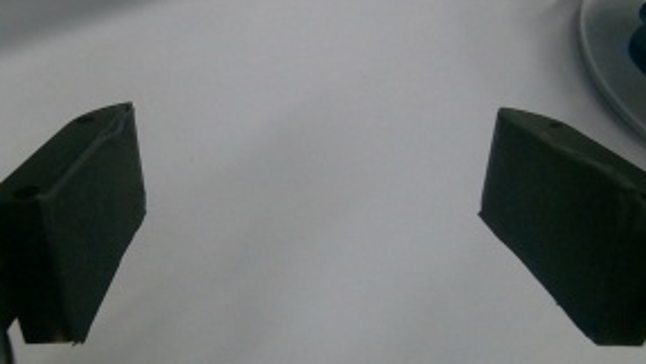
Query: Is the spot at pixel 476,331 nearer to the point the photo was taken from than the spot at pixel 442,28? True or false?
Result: true
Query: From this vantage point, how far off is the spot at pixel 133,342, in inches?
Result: The spot at pixel 133,342 appears at a camera distance of 5.7 inches.
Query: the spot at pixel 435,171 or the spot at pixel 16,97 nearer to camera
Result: Of the spot at pixel 435,171 and the spot at pixel 16,97, the shallower in depth is the spot at pixel 16,97.
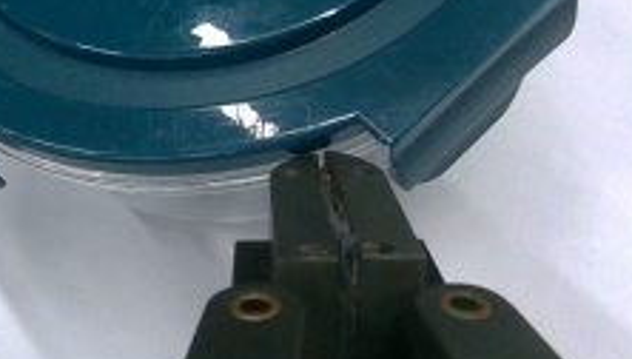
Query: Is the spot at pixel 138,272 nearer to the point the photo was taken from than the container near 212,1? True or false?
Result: false
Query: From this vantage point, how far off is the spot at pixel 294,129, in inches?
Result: The spot at pixel 294,129 appears at a camera distance of 3.8 inches.
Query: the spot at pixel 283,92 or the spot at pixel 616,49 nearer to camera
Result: Of the spot at pixel 283,92 and the spot at pixel 616,49, the shallower in depth is the spot at pixel 283,92.
